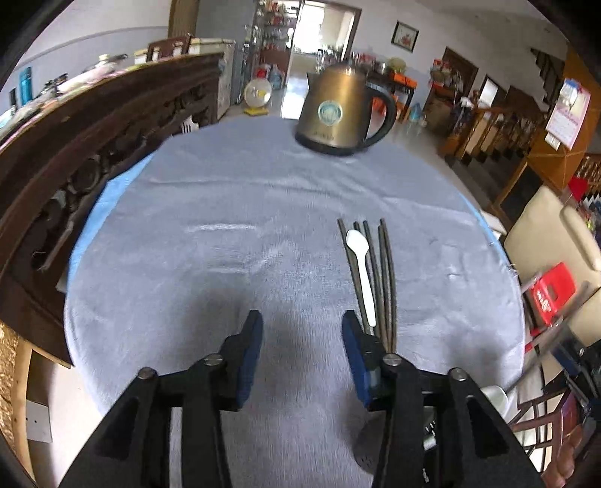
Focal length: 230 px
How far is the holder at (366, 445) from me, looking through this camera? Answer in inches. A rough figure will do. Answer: about 6 in
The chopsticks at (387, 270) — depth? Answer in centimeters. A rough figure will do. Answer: about 30 cm
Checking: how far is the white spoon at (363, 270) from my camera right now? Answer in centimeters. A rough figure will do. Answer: about 29 cm
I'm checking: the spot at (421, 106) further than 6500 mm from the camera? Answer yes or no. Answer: no
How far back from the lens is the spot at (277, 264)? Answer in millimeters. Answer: about 273 mm
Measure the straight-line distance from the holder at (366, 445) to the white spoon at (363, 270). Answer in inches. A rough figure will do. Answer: about 8 in
